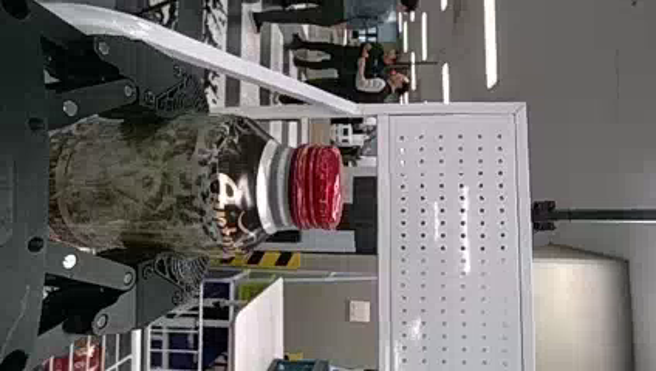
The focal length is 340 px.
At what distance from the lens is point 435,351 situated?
0.425 metres

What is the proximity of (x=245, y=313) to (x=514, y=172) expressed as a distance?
1.043m

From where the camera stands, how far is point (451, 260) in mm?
428

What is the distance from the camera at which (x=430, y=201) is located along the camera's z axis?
43.4cm

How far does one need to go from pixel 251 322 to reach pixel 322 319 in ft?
3.159

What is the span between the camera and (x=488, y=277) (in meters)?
0.423

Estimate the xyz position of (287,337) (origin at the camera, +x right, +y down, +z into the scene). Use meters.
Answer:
(-0.265, 0.989, 2.146)

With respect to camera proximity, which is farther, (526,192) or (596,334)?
(596,334)

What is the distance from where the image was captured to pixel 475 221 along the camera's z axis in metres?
0.427

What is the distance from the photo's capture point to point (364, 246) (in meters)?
1.465

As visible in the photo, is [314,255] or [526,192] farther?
[314,255]

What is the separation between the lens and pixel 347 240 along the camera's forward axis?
2.146 m

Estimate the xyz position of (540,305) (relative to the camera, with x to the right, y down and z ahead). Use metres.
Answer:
(1.247, 0.712, 1.947)

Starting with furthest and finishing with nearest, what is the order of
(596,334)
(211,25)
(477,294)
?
(211,25) → (596,334) → (477,294)

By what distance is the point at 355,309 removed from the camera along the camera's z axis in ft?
6.814

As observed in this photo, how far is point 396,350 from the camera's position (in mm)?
428

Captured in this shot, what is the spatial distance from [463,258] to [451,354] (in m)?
0.123

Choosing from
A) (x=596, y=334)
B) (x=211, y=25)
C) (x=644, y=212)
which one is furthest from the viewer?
(x=211, y=25)

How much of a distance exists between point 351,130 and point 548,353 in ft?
24.554

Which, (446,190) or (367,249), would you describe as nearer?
(446,190)

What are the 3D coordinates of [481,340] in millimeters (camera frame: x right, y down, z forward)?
(194, 198, 420)

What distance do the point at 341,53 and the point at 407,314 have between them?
16.740 feet

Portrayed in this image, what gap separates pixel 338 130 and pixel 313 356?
738.8 cm
